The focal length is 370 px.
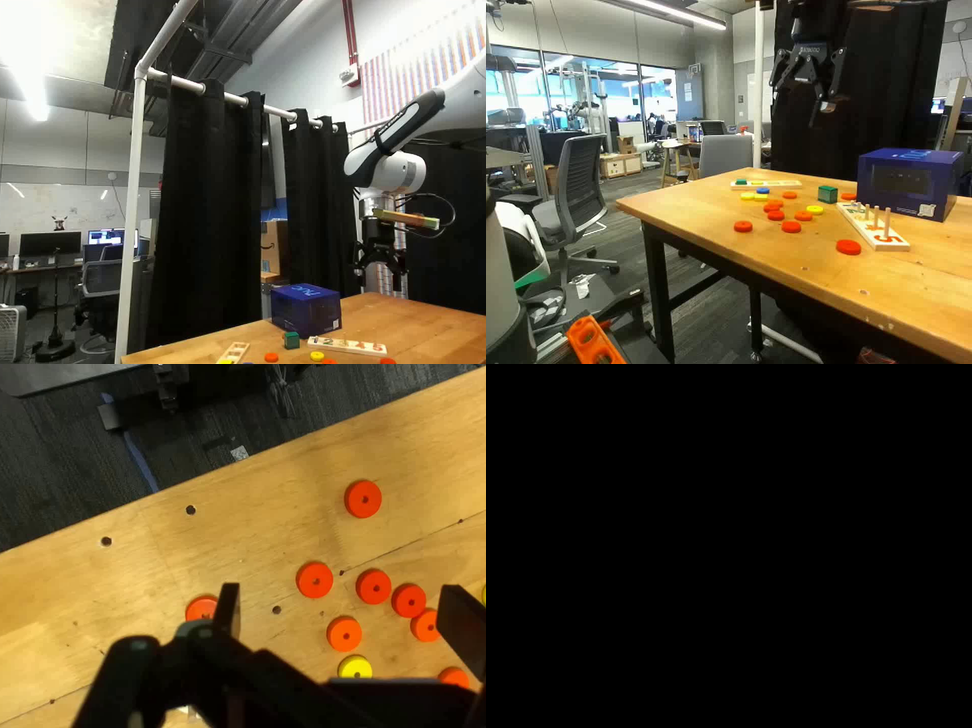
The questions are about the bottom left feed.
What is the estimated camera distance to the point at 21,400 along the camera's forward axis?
1.099 m

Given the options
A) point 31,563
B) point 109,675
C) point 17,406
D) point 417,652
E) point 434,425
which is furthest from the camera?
point 17,406

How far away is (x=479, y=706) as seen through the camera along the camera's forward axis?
72 millimetres

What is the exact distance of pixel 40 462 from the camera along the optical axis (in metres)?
1.132

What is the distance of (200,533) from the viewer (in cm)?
35.2

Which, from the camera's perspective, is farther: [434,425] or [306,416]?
[306,416]

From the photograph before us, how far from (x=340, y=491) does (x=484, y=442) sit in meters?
0.167

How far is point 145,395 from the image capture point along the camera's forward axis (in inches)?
43.34

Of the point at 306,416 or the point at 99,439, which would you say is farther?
the point at 306,416

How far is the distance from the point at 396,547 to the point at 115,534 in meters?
0.279

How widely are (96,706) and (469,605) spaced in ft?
0.411

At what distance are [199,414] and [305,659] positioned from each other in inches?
37.89

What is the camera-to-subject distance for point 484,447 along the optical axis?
37.4 cm

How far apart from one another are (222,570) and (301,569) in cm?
7.9

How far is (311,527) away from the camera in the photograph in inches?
14.36

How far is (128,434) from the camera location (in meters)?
1.149

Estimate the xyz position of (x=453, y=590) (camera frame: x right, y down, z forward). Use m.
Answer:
(0.085, 0.018, 0.144)

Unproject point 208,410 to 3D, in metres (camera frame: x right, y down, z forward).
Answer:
(-0.106, -0.423, 1.170)

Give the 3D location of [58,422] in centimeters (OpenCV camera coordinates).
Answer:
(-53.0, -35.6, 112.0)

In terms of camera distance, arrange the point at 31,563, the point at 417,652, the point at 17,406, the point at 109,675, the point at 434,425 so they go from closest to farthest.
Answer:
the point at 109,675 < the point at 31,563 < the point at 434,425 < the point at 417,652 < the point at 17,406

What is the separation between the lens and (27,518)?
3.788ft

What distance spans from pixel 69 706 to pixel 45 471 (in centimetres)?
95.2

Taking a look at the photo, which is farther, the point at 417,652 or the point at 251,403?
the point at 251,403
